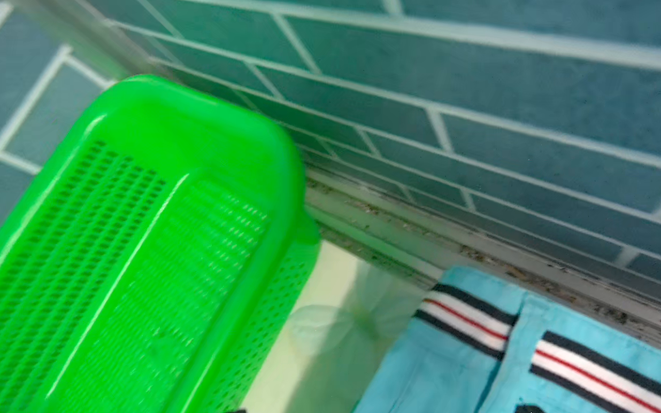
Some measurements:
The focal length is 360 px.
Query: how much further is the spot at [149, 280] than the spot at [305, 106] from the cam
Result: 138 millimeters
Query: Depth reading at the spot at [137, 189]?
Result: 376 millimeters
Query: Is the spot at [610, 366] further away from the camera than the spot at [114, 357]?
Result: No
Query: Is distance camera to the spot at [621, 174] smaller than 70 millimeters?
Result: No
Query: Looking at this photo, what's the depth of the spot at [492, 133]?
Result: 143 millimeters
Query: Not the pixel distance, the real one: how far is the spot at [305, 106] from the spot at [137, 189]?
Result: 227 millimeters
